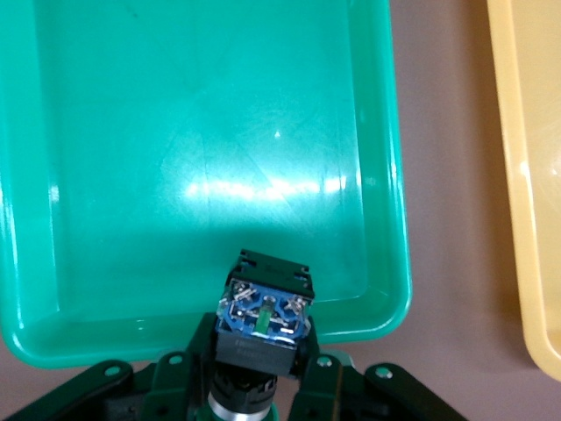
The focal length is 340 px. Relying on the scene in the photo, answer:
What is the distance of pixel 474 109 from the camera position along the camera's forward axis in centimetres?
23.7

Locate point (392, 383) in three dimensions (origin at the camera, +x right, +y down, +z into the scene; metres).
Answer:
(0.034, 0.053, 0.104)

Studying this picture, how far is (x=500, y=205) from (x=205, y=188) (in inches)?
8.14

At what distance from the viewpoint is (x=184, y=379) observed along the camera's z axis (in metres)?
0.105

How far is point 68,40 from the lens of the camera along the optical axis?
0.226 meters

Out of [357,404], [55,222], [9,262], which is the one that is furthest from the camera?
[55,222]

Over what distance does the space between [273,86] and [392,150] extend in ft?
0.296

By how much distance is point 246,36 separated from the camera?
0.230m

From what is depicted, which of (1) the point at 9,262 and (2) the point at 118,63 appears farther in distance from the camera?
(2) the point at 118,63

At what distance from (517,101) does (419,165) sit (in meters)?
0.068

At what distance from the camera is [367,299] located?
0.227 metres

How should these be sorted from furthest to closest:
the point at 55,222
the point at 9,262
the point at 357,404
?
1. the point at 55,222
2. the point at 9,262
3. the point at 357,404

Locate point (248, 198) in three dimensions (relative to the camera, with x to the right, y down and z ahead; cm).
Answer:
(-2.3, -0.9, 23.0)

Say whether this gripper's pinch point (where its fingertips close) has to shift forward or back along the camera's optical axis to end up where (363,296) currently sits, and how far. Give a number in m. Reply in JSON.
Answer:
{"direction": "forward", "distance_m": 0.066}

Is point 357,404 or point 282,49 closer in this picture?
point 357,404

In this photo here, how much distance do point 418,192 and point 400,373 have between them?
0.154m

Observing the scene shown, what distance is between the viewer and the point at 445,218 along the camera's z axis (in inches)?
9.32

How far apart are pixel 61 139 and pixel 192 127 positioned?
8.8 centimetres

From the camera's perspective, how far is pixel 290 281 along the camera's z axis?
141 millimetres

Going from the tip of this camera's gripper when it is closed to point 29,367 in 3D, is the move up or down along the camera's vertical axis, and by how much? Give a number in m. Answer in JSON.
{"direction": "down", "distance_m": 0.045}

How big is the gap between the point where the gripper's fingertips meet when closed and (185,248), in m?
0.092

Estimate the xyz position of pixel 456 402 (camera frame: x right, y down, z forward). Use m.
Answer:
(0.123, 0.134, 0.237)

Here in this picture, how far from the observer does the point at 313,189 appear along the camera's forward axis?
231mm

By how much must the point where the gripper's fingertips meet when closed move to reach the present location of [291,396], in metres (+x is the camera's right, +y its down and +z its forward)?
(0.017, 0.068, 0.071)

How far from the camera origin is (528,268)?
0.688ft

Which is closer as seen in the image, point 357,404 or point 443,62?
point 357,404

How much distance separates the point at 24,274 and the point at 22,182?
0.188 feet
